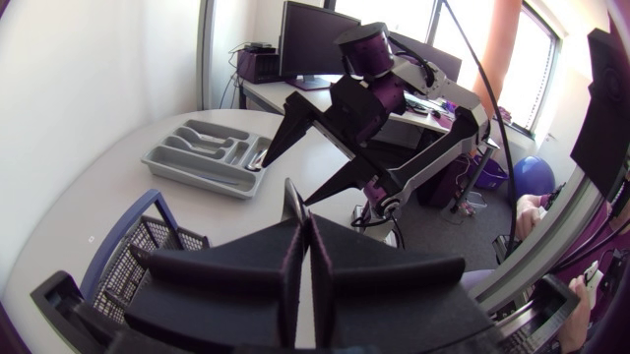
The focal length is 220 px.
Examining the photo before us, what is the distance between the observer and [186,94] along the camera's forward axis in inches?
44.25

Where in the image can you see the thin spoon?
(293, 200)

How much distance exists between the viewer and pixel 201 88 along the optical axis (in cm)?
91.1

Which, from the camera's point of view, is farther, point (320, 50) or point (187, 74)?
point (320, 50)

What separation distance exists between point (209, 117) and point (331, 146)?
1.753 ft

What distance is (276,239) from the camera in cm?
6.8

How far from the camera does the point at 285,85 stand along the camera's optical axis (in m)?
1.418

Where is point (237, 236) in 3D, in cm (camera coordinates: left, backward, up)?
(14.8, -45.2, -16.6)

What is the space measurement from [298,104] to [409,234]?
1.503m

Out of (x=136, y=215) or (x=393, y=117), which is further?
(x=393, y=117)

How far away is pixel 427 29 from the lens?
1827 millimetres

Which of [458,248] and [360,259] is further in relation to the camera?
[458,248]

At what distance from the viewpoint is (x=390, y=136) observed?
227.5 cm

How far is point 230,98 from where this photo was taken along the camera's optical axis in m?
1.554

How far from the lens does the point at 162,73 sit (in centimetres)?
85.8

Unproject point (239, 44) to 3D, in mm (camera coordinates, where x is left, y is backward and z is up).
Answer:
(563, -1666, 988)

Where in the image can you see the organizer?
(202, 156)

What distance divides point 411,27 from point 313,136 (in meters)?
1.966

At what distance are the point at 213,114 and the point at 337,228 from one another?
96.7cm
